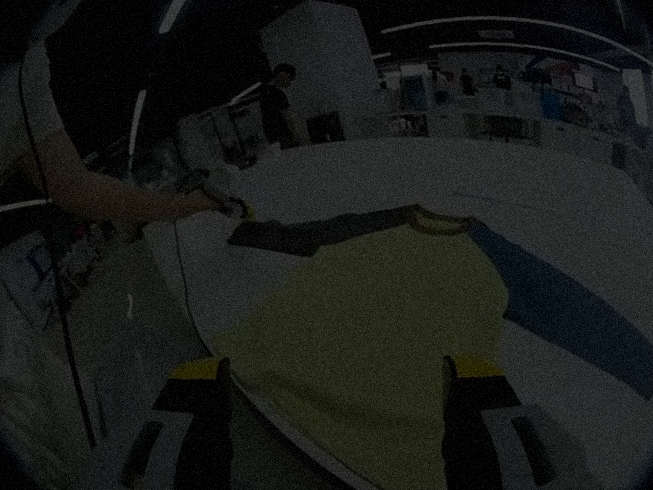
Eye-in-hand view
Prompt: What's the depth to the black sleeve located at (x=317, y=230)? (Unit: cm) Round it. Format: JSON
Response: {"result_cm": 53}

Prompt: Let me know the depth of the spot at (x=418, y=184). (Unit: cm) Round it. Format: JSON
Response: {"result_cm": 60}

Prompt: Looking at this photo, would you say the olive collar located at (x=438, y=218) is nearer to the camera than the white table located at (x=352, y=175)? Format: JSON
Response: {"result": true}

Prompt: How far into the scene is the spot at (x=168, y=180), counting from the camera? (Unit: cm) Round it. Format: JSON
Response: {"result_cm": 515}

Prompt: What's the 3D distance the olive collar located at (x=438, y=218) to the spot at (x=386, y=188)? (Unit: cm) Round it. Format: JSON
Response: {"result_cm": 23}

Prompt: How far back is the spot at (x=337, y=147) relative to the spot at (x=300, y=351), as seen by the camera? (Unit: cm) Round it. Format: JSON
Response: {"result_cm": 96}

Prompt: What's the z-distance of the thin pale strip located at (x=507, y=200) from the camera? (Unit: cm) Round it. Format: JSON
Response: {"result_cm": 43}

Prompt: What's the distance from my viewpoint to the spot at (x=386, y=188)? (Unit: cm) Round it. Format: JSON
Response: {"result_cm": 63}

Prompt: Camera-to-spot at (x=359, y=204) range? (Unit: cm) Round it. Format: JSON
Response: {"result_cm": 59}

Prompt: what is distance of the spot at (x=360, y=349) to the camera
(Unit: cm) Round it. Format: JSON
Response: {"result_cm": 26}

